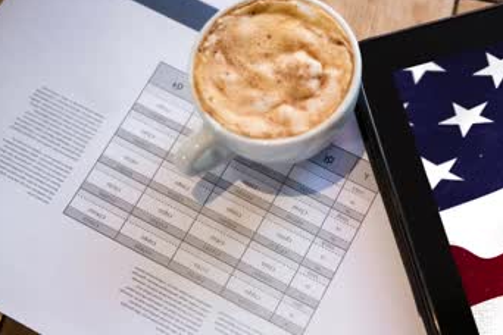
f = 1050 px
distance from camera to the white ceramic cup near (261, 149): 55 centimetres
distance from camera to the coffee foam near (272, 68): 56 centimetres
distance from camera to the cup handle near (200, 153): 57 centimetres
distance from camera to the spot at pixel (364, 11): 65 centimetres
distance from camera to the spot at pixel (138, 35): 64 centimetres
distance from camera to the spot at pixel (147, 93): 63 centimetres
